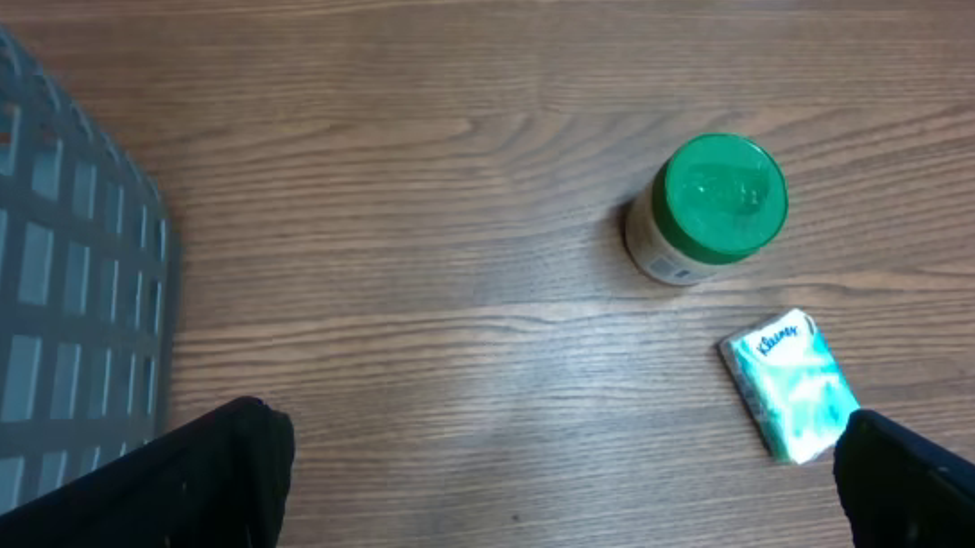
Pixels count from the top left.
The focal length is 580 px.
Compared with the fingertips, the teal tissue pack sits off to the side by 5.2 inches right.
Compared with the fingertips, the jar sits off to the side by 2.9 inches right.
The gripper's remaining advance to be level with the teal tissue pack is 7.1 inches.
